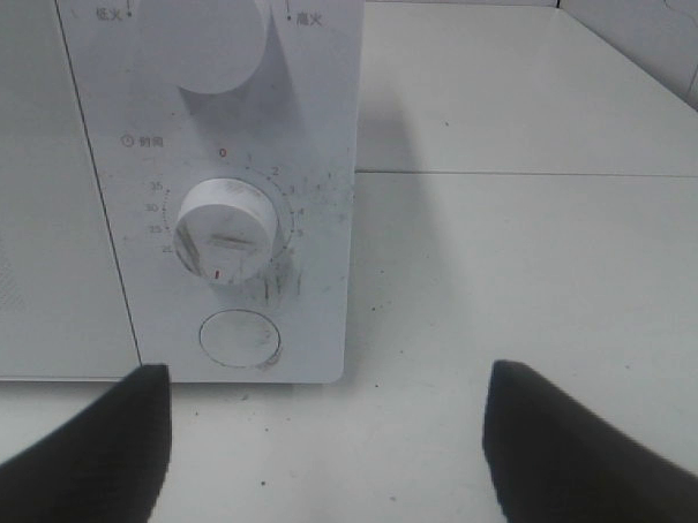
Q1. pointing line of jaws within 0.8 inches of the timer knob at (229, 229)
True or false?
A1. false

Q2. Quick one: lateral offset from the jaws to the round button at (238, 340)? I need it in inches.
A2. 1.5 inches to the left

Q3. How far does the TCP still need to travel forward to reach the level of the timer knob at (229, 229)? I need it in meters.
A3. around 0.095 meters

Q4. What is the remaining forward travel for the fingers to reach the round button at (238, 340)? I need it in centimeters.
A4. around 12.6 centimeters

